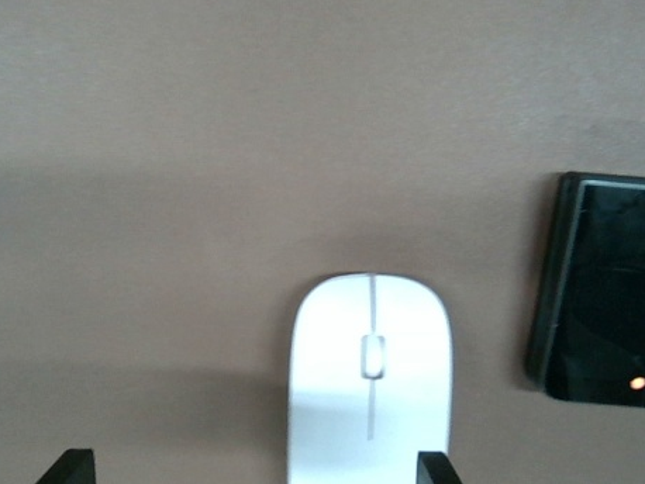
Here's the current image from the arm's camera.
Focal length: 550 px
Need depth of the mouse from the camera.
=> 7.5 inches
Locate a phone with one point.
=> (x=634, y=291)
